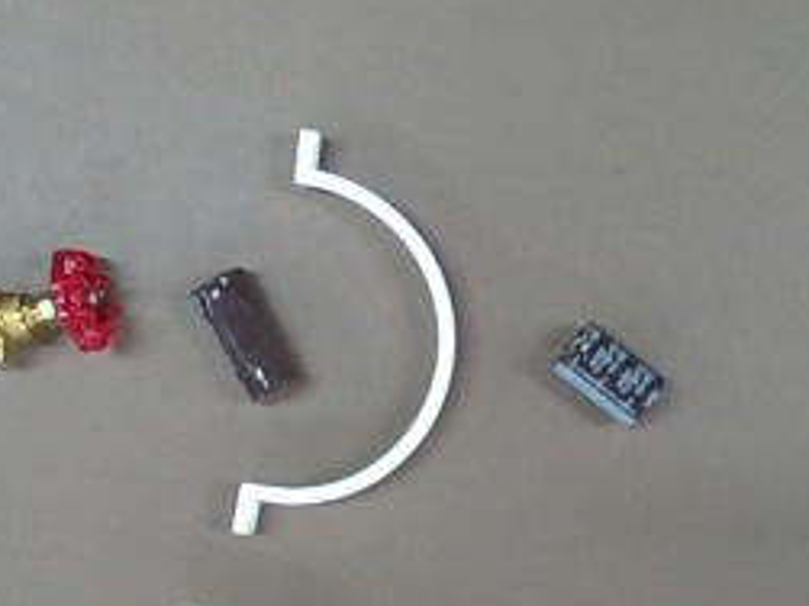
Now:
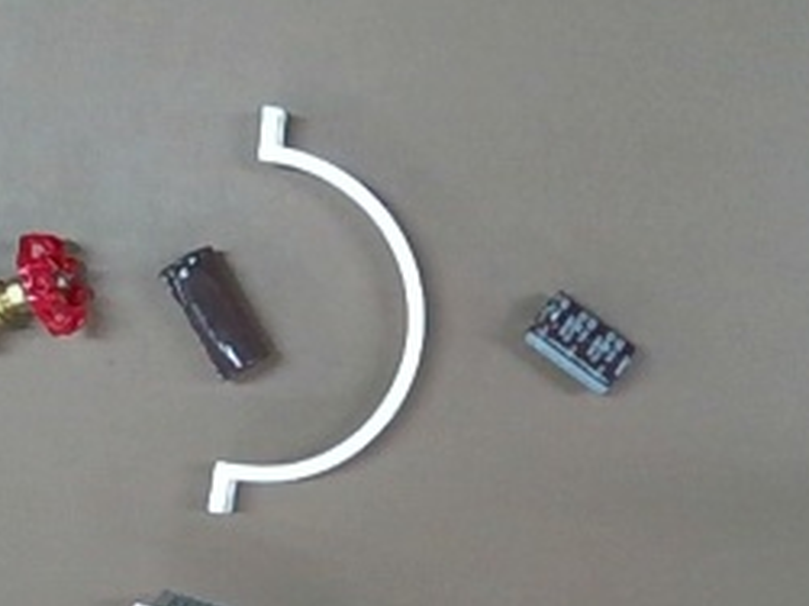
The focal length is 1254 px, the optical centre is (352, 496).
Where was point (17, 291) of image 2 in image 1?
[48, 307]
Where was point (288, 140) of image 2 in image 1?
[323, 163]
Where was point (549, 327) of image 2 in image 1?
[579, 357]
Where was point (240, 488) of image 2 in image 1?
[264, 509]
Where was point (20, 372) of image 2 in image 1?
[48, 387]
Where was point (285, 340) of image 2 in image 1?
[314, 362]
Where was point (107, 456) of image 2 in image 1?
[132, 473]
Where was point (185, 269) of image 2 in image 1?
[217, 289]
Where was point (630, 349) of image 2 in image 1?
[659, 382]
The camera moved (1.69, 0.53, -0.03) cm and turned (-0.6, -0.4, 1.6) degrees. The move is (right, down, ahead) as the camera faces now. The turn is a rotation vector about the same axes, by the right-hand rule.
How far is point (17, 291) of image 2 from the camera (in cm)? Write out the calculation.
In image 1: (48, 307)
Lens distortion: small
Corrected for the turn = (48, 307) rotated by (0.6, 0.4, -1.6) degrees = (51, 302)
Parallax in x = 51 − 17 = 34 px
Pixels from centre = 51 − 352 = -301 px
Depth = (focal length × move right − pixels from centre × move ahead) / parallax = (1254 × 1.69 − (-301) × (-0.03)) / 34 = (2119.26 − 9.03) / 34 = 2110.23 / 34 = 62.1 cm
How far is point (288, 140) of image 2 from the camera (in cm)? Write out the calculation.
In image 1: (323, 163)
Lens distortion: small
Corrected for the turn = (323, 163) rotated by (0.6, 0.4, -1.6) degrees = (322, 150)
Parallax in x = 322 − 288 = 34 px
Pixels from centre = 322 − 352 = -30 px
Depth = (focal length × move right − pixels from centre × move ahead) / parallax = (1254 × 1.69 − (-30) × (-0.03)) / 34 = (2119.26 − 0.9) / 34 = 2118.36 / 34 = 62.3 cm
